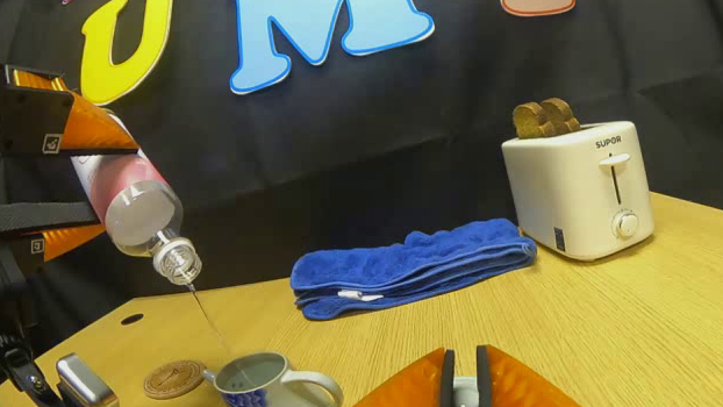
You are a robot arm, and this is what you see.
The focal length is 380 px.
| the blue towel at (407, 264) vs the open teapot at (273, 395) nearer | the open teapot |
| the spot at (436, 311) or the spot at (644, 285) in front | the spot at (644, 285) |
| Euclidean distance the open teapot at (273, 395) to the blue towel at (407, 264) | 0.313 meters |
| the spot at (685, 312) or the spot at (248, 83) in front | the spot at (685, 312) |
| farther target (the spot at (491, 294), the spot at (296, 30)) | the spot at (296, 30) |
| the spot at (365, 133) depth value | 0.623 meters |
